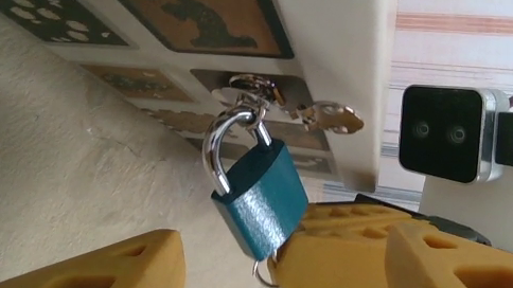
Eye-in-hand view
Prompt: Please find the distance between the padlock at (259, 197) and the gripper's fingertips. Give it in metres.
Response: Roughly 0.016 metres.

